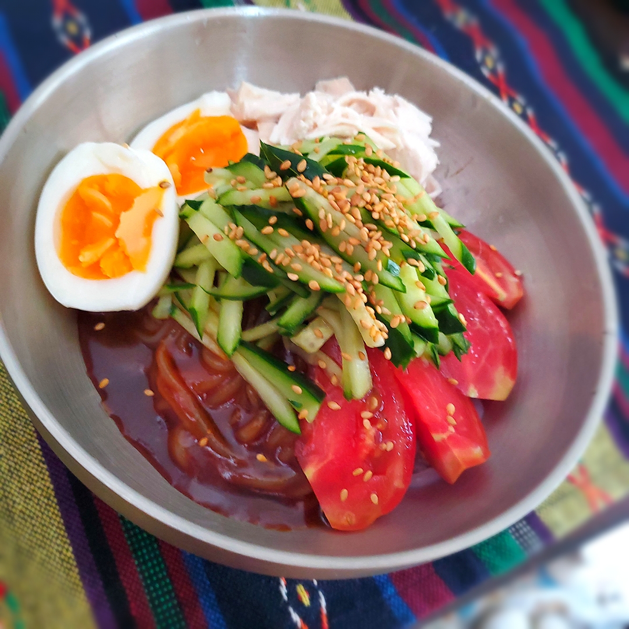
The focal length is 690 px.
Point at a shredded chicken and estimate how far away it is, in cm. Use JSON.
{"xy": [345, 122], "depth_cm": 24.7}
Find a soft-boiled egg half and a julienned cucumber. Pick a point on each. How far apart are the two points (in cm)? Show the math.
Soft-boiled egg half: at (107, 228), depth ≈ 21.6 cm
Julienned cucumber: at (285, 380), depth ≈ 20.5 cm
Difference across the image ≈ 7.3 cm
Depth difference = 21.6 - 20.5 = 1.1 cm
Distance = sqrt(difference across the image^2 + depth difference^2) = sqrt(7.3^2 + 1.1^2) = 7.4 cm
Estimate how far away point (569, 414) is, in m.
0.218
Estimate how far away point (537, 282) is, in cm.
24.8
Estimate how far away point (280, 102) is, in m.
0.260
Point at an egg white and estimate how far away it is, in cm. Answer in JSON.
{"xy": [50, 229], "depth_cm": 21.3}
